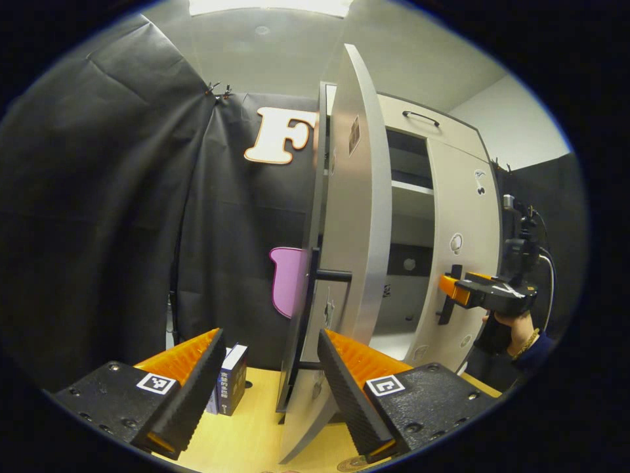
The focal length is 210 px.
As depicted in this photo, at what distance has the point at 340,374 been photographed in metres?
0.085

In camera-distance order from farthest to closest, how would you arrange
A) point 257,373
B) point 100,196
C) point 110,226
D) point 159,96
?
point 257,373 → point 159,96 → point 110,226 → point 100,196

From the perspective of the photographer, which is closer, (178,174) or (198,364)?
(198,364)

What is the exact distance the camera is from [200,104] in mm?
554

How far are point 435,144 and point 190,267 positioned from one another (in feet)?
2.598

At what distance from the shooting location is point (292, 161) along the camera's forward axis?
0.681 meters

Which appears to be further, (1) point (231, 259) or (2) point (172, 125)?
(1) point (231, 259)

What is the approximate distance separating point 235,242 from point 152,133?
1.507ft

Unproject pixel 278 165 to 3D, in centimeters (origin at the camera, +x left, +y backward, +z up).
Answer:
(11.6, -67.4, 27.5)

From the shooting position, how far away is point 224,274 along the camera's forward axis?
621 millimetres

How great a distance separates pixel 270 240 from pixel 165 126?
1.714 feet

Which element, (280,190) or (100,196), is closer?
(100,196)

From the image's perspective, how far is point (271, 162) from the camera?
26.40 inches

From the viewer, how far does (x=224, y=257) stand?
2.044 ft

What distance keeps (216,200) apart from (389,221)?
2.056 ft

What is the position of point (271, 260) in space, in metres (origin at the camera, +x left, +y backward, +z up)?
(0.140, -0.664, -0.088)

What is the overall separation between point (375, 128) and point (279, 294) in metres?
0.631

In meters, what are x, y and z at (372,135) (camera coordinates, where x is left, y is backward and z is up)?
(-0.046, -0.135, 0.083)

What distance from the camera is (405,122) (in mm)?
414

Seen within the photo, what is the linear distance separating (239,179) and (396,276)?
2.116ft

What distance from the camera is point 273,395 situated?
493 millimetres

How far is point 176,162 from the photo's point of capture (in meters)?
0.475

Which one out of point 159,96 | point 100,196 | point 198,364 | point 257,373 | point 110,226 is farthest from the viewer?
point 257,373
